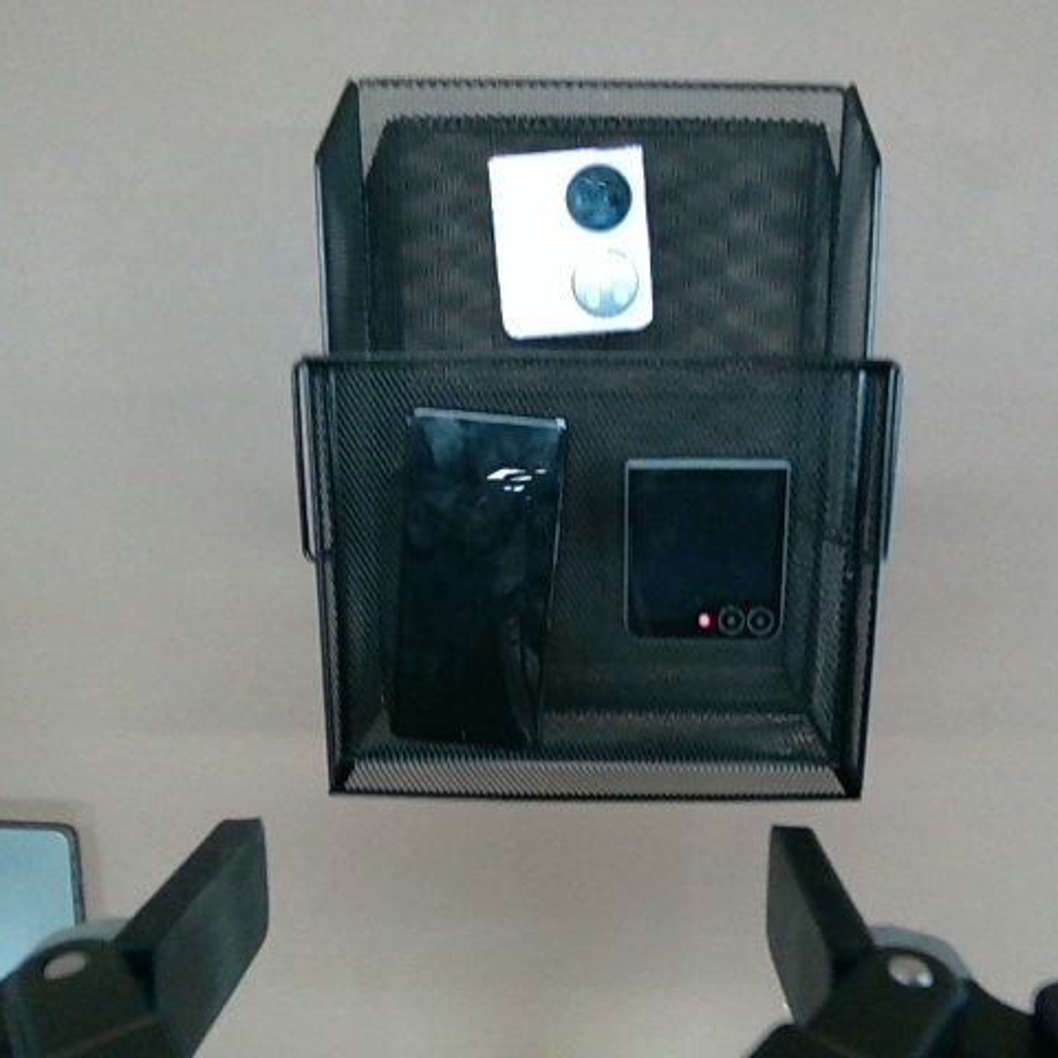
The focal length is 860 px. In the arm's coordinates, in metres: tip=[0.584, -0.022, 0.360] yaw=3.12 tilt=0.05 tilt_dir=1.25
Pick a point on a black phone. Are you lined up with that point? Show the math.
Black phone: pixel (483, 474)
Spot straight below the gripper: (558, 584)
Gap right in the picture ~ -0.032 m
Gap up in the picture ~ 0.050 m
Picture right, in the arm's axes = (cos(yaw), sin(yaw)) = (cos(3.12), sin(3.12)) = (-1.000, 0.022)
Picture up, in the arm's axes = (-sin(yaw), cos(yaw)) = (-0.022, -1.000)
Move = gap right * picture right + gap up * picture up = -0.032 * (-1.000, 0.022) + 0.050 * (-0.022, -1.000) = (0.031, -0.051) m
Target = tip + move = (0.584, -0.022) + (0.031, -0.051) = (0.615, -0.073) m
Distance to move = sqrt(0.031**2 + (-0.051)**2) = 0.060 m
Lined up (within 0.02 m)? 0.060 >= 0.02, so no
